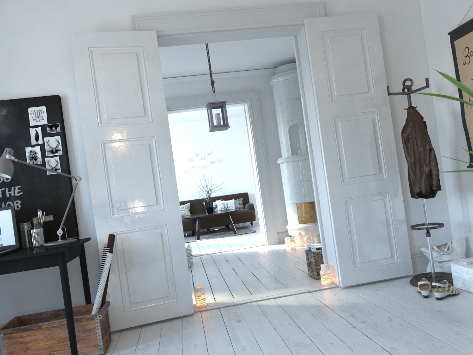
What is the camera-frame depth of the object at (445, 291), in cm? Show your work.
Edge pixels: (433, 293), (457, 288)
Real size across the line of sight ≈ 17.8 cm
Apparent size = √((457 − 433)² + (293 − 288)²) = 25 px
Focal length ≈ 410 px
Depth = focal length × real size / apparent size = 410 × 17.8 / 25 = 291.9 cm
